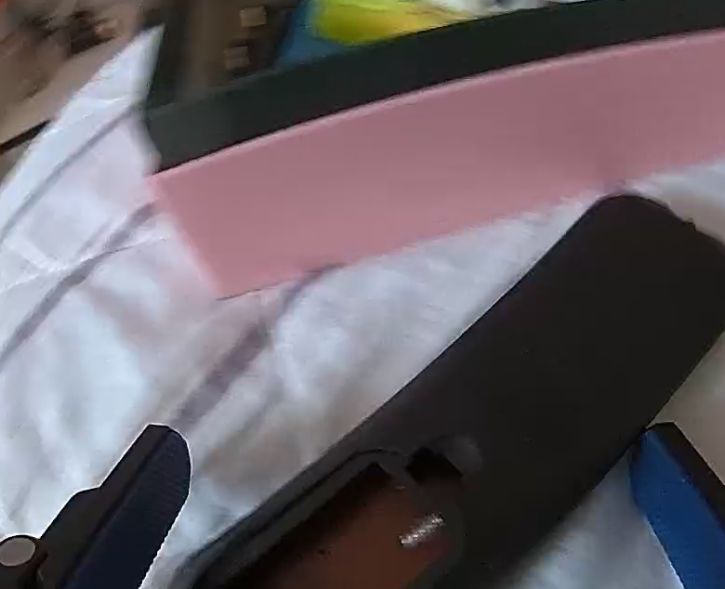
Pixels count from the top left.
### Range to the black remote control at x=464, y=468? Report lengths in cm.
Around 9.9 cm.

### point x=253, y=179 vs point x=84, y=347, which is further away
Point x=84, y=347.

### What depth would a depth sensor at the camera report for point x=207, y=479? Report lengths in cm.
Around 11.9 cm.

### camera to point x=491, y=19 distance pls
Report lengths in cm.
Around 10.8 cm.

### Could you estimate how far point x=347, y=518 is from the camera? Report lengths in cm.
Around 9.9 cm.

### Camera-to-point x=142, y=366 range? Report lengths in cm.
Around 14.0 cm.

### the camera and point x=6, y=198 more than 10 cm apart?
Yes.

### Give an estimate of the distance between point x=84, y=347 and the black remote control at x=464, y=468. Report lengths in cm.
Around 11.0 cm.

